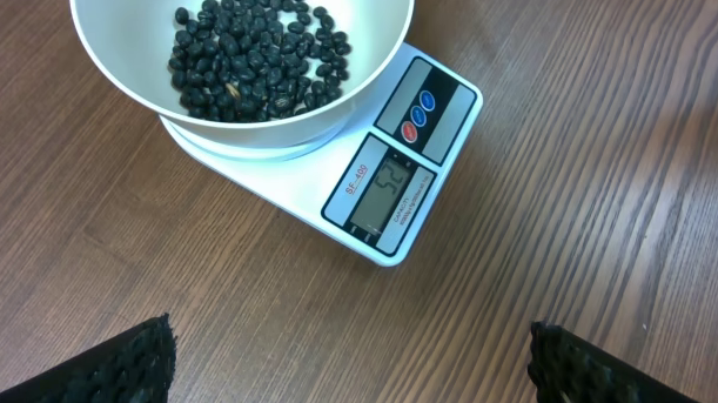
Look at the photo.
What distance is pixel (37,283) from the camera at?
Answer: about 0.241 metres
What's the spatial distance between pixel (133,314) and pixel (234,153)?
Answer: about 0.122 metres
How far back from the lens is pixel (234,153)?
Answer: about 0.234 metres
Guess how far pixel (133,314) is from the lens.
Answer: about 0.241 metres
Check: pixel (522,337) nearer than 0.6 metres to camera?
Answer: yes
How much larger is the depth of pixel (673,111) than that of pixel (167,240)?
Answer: about 0.063 metres
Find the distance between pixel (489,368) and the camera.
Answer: about 0.251 metres
